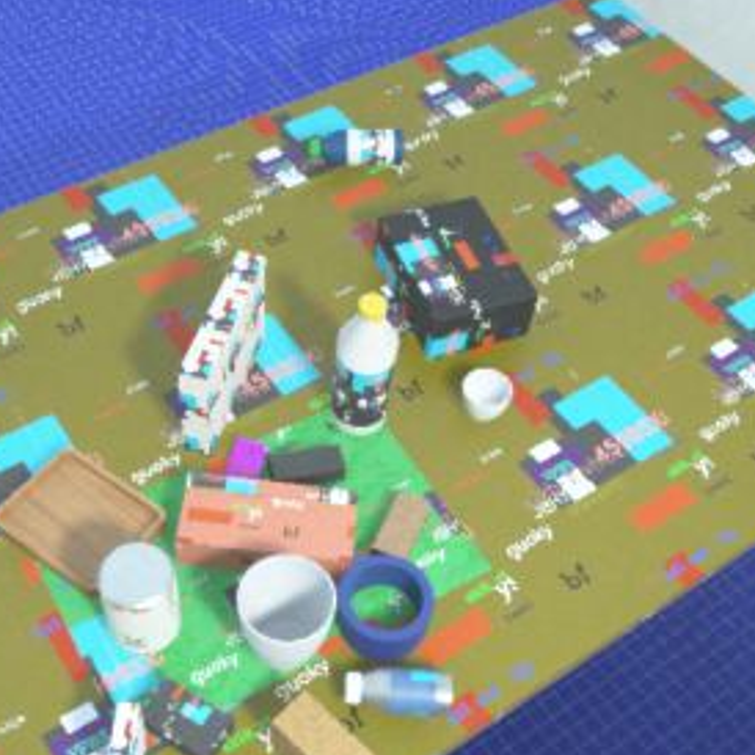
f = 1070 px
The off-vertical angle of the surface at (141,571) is 90°.
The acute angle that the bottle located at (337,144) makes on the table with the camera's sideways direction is 7°.
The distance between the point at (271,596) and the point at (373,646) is 11.5 cm.
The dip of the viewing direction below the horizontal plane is 51°.
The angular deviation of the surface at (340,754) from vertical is 90°.
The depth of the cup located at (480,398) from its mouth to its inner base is 3.7 cm.
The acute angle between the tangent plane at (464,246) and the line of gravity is 90°.
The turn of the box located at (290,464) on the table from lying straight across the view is 16°.
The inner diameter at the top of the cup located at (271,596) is 9.0 cm.
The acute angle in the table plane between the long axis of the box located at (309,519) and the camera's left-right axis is 4°.
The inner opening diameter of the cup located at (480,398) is 5.5 cm.
